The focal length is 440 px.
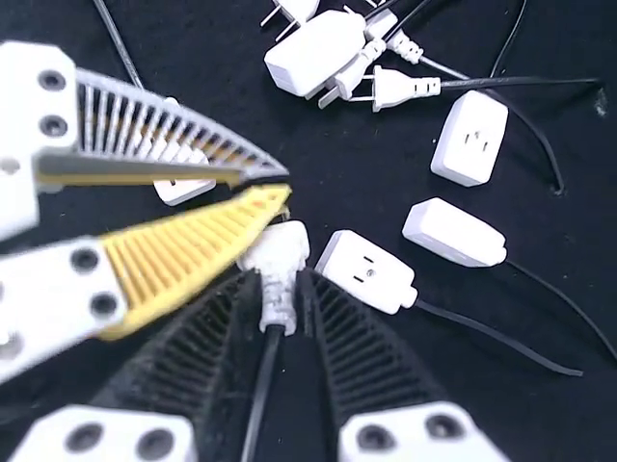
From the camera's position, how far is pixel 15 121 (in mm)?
83

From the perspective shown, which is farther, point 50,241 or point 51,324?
point 50,241

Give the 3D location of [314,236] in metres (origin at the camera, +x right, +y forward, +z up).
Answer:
(0.007, 0.249, -0.006)

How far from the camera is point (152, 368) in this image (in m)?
0.084

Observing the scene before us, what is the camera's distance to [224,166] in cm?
11.7

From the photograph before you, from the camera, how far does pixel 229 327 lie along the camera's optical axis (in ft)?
0.333

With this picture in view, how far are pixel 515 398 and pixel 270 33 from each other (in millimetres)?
261

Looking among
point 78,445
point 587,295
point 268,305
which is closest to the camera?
point 78,445

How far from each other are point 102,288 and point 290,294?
0.174 feet

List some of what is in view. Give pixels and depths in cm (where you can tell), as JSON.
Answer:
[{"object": "white adapter", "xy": [314, 53], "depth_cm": 22.4}, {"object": "white two-prong plug", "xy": [278, 253]}, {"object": "white outlet socket", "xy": [366, 273], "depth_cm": 23.4}]

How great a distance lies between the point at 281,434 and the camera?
242mm

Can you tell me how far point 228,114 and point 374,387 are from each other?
0.195m

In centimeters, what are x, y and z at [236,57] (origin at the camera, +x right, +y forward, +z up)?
(-3.7, 24.5, 9.4)

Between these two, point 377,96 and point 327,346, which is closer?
point 327,346

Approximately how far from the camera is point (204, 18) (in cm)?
24.3

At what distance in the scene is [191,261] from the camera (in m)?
0.103

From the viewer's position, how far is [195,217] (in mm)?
109

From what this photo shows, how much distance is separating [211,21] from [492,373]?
0.262 m
